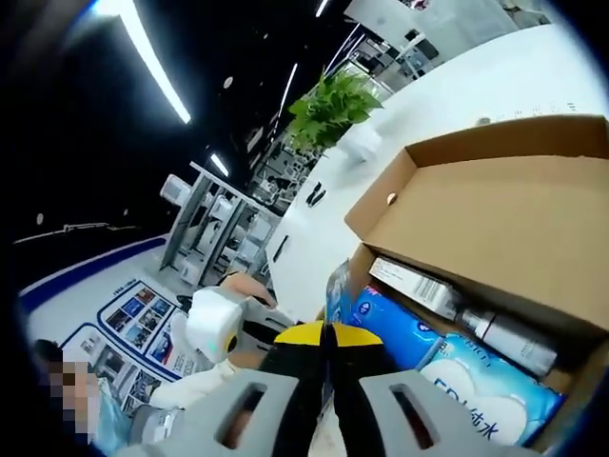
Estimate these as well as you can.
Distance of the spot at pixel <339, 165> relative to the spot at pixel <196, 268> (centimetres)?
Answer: 229.2
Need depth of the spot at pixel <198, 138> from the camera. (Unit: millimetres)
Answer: 2748
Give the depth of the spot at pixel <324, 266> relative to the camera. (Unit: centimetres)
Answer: 48.8
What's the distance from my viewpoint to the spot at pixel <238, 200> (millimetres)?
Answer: 2072
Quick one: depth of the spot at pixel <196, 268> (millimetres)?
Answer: 2237
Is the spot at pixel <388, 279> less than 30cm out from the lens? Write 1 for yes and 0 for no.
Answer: 1
